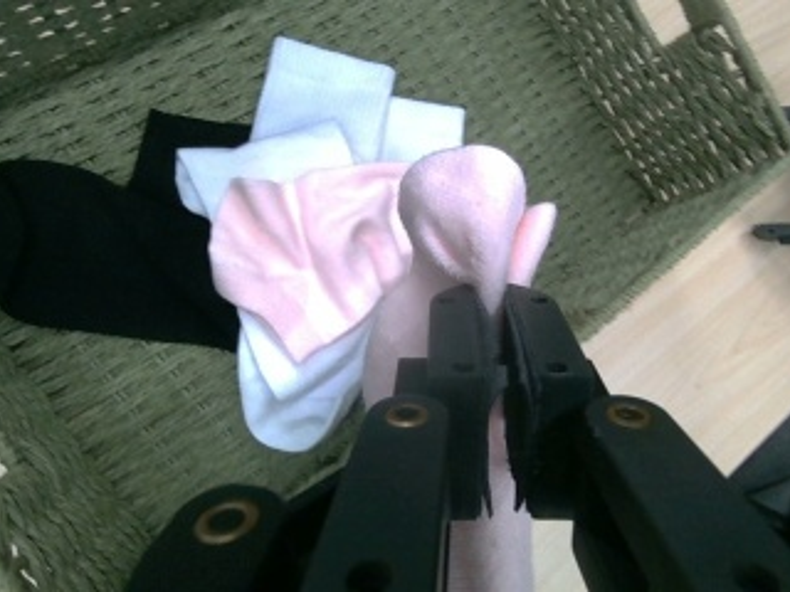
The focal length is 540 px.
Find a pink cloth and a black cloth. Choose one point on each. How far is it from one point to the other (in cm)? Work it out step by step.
Pink cloth: pixel (307, 247), depth ~ 27.2 cm
Black cloth: pixel (90, 247), depth ~ 26.2 cm
Gap across the image ~ 10.5 cm
Depth gap = 27.2 - 26.2 = 1.0 cm
Straight-line distance = sqrt(gap across the image**2 + depth gap**2) = sqrt(10.5**2 + 1.0**2) = 10.5 cm
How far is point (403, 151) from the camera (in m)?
0.318
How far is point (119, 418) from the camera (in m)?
0.274
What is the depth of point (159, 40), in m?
0.288
